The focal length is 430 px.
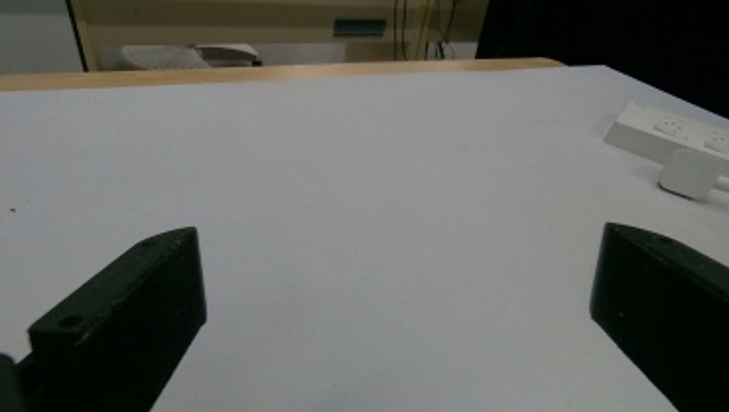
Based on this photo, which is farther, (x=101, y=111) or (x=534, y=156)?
(x=534, y=156)

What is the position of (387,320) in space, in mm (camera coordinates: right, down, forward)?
(11, 58, 216)

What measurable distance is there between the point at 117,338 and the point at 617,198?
0.38 m

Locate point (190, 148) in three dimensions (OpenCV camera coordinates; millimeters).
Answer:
(-132, -43, 321)

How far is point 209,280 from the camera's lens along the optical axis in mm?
219

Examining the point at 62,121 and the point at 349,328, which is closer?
the point at 349,328

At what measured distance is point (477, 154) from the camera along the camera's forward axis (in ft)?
1.24

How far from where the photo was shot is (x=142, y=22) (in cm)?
128.4

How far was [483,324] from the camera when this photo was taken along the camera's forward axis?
0.730 feet

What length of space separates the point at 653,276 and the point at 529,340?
0.15 m

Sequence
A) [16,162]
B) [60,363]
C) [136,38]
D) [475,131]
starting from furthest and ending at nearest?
[136,38] > [475,131] > [16,162] > [60,363]

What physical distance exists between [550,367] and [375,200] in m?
0.15

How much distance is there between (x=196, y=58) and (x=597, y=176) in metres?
1.72

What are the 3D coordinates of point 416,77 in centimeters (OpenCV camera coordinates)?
(6.3, -15.5, 52.6)

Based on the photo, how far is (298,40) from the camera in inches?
62.00

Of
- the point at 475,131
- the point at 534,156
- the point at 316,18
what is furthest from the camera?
the point at 316,18

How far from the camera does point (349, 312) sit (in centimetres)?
21.6

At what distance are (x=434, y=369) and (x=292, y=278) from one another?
0.09 m

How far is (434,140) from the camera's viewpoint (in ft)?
1.27

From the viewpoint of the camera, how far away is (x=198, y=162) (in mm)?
307

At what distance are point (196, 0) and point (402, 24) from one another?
0.79 m

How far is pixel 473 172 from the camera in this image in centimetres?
35.2

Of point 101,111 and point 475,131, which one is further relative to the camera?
point 475,131
